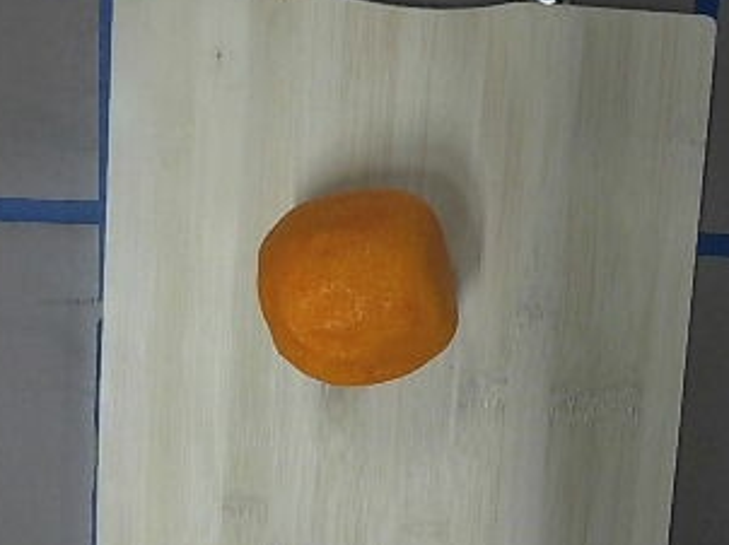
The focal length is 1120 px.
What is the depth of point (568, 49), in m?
0.450
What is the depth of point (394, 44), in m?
0.449
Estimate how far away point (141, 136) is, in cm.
45.3
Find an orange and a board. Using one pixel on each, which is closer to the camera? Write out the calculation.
Orange: at (358, 290), depth: about 39.8 cm
Board: at (539, 488), depth: about 47.2 cm
Comparison: 39.8 < 47.2
Answer: orange
